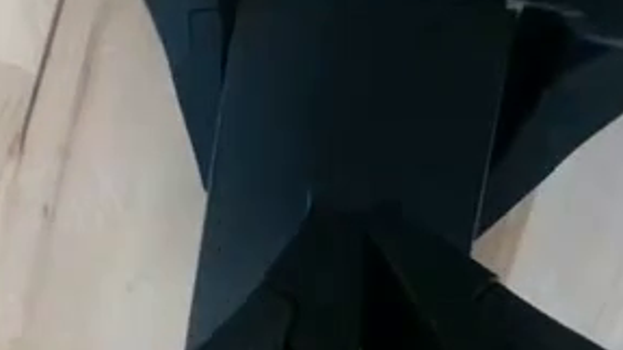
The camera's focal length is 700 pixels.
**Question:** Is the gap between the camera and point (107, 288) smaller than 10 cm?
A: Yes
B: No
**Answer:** B: No

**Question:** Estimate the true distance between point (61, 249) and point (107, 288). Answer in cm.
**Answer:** 1.5 cm

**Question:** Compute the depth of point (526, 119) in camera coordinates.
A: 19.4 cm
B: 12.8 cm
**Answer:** B: 12.8 cm

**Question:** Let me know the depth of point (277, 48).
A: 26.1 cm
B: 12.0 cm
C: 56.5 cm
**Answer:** B: 12.0 cm

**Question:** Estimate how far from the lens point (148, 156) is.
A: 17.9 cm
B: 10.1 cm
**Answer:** A: 17.9 cm

